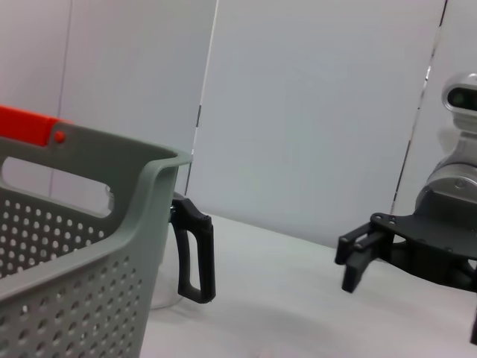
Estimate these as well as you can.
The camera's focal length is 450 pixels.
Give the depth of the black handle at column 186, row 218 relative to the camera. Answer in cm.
46.0 cm
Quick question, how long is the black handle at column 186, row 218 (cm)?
10.4 cm
